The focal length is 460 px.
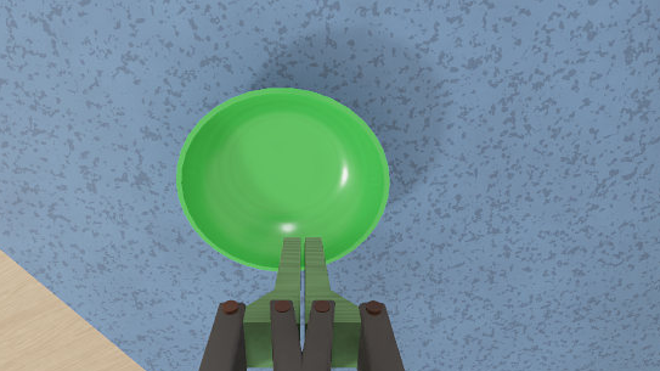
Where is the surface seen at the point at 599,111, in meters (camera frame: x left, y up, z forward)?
(-0.168, 0.046, 0.299)

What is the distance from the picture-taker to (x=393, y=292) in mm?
368

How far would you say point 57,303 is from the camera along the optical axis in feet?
5.141

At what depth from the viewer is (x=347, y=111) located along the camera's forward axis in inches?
9.96

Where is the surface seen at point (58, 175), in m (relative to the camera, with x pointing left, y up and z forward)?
(0.180, 0.006, 0.300)

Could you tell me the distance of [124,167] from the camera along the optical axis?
0.982 ft

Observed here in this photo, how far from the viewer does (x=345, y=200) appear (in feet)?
1.012

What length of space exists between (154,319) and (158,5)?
0.800ft

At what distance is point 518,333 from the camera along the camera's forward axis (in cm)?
40.0

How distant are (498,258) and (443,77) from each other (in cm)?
15.3

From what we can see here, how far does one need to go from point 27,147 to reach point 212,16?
14.9 cm

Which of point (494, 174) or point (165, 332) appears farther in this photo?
point (165, 332)

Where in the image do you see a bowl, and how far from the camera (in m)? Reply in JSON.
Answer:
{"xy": [282, 176], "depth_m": 0.305}

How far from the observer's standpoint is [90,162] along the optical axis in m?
0.296

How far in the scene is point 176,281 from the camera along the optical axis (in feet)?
1.151

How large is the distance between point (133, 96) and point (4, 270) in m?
1.579
